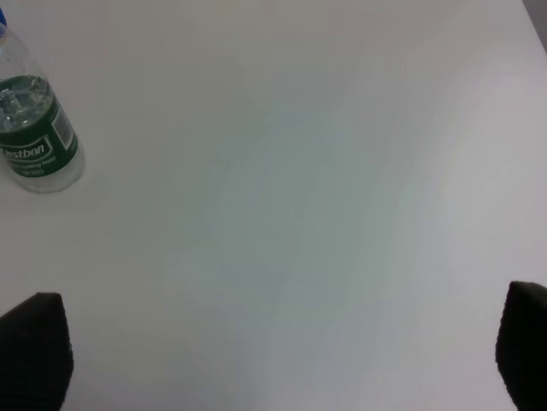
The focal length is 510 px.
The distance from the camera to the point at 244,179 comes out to 44.7 centimetres.
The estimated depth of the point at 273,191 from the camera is 43.8 centimetres.
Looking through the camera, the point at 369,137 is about 47.4 centimetres away.
